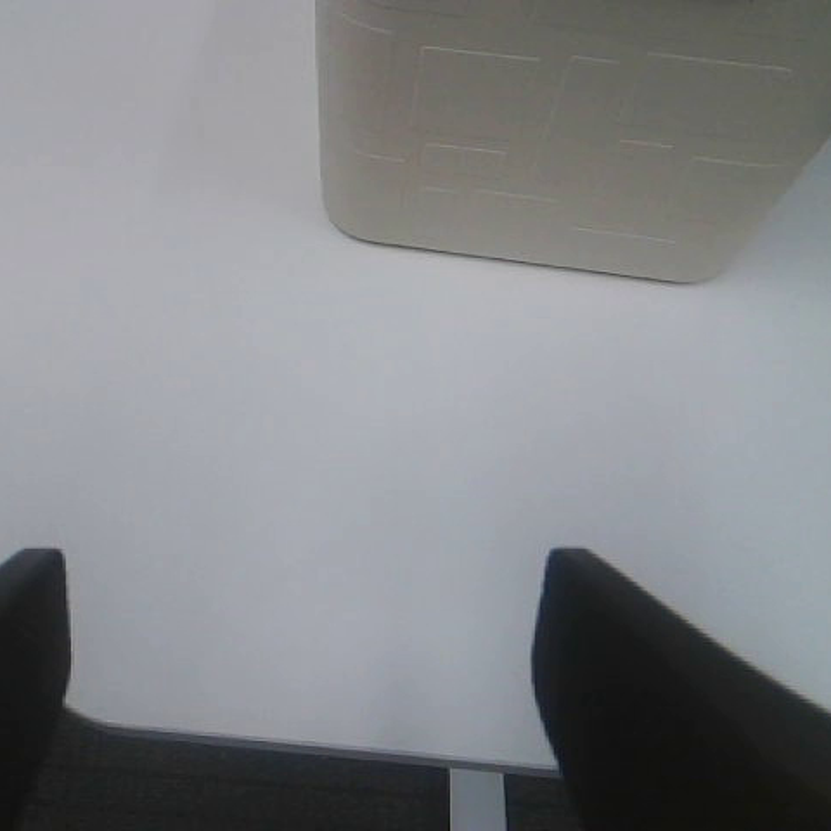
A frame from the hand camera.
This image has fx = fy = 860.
Taken left-right from the claw, the beige basket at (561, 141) is located 11 cm to the right.
The forward offset of the beige basket from the gripper's fingertips along the gripper's axis is 25 cm.
